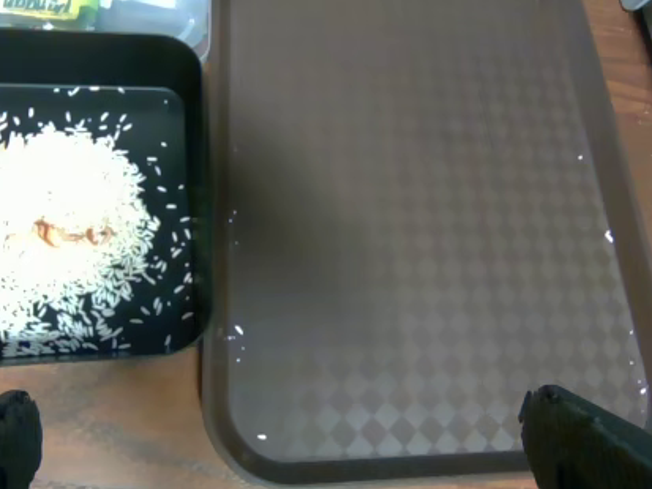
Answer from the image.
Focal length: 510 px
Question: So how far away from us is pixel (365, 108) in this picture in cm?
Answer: 36.1 cm

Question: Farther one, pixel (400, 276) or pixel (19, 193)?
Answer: pixel (400, 276)

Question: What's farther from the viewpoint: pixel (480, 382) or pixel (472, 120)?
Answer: pixel (472, 120)

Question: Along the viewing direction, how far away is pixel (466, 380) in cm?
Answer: 32.0 cm

